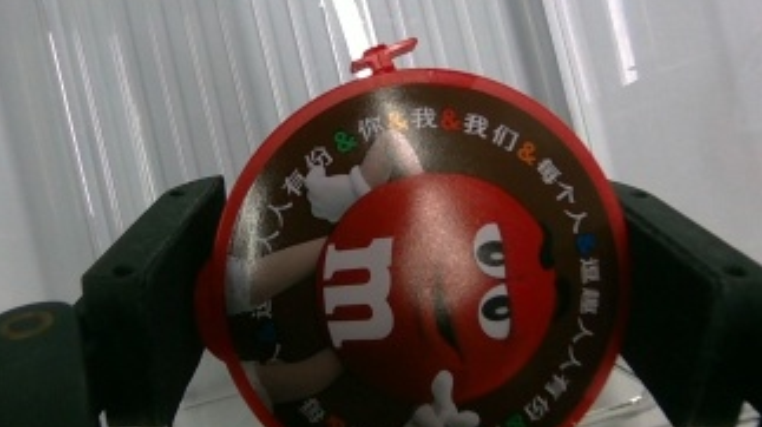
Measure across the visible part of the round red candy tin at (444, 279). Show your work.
Actual size ≈ 5.6 cm
Edge pixels: (223, 222), (621, 326)
Apparent size = √((621 - 223)² + (326 - 222)²) = 411 px
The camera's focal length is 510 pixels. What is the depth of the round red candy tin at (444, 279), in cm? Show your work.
Distance = focal length × actual size / apparent size = 510 × 5.6 / 411 = 6.9 cm
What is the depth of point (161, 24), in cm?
15.0
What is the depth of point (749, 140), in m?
0.170
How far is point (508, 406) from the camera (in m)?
0.067
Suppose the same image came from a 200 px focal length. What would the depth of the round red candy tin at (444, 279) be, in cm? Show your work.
Distance = focal length × actual size / apparent size = 200 × 5.6 / 411 = 2.7 cm
